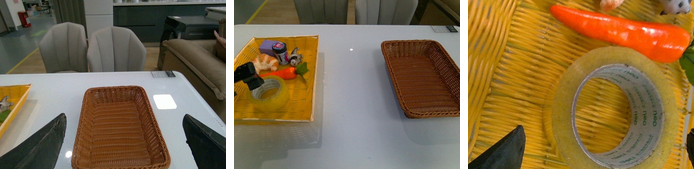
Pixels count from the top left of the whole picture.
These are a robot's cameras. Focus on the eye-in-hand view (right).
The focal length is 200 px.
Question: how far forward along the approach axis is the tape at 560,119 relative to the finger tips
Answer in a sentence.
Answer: Only counting the approach direction, the tape at 560,119 is forward of the fingertip plane by 3 cm.

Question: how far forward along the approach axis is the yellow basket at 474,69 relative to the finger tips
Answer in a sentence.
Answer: Only counting the approach direction, the yellow basket at 474,69 is forward of the fingertip plane by 6 cm.

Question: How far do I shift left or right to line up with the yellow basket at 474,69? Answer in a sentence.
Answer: The sideways correction needed to align the end effector with the yellow basket at 474,69 is 9 cm to the left.

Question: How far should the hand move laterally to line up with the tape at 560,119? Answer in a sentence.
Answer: The arm's lateral step to align the jaws with the tape at 560,119 is 3 cm to the left.

